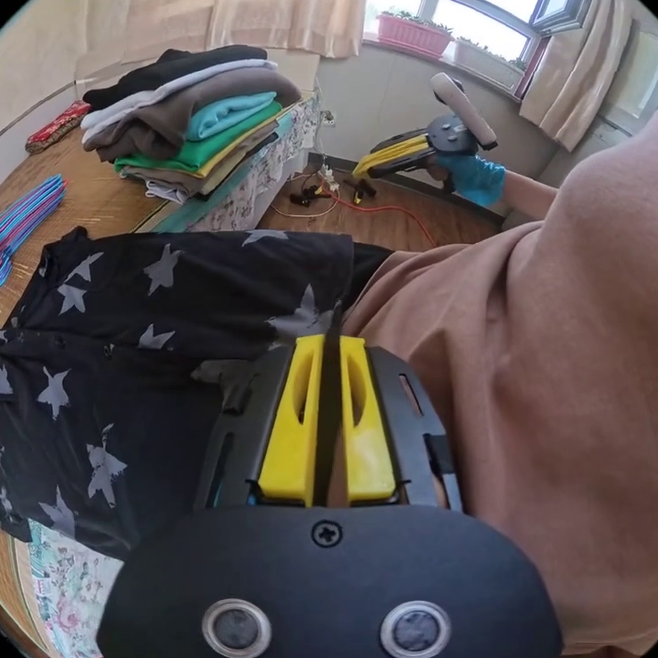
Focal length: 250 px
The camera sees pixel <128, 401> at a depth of 31.2 cm.
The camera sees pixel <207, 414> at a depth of 28.2 cm.
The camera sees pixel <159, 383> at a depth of 32.6 cm.
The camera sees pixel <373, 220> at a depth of 192.3 cm.
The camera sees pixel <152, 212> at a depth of 61.5 cm.
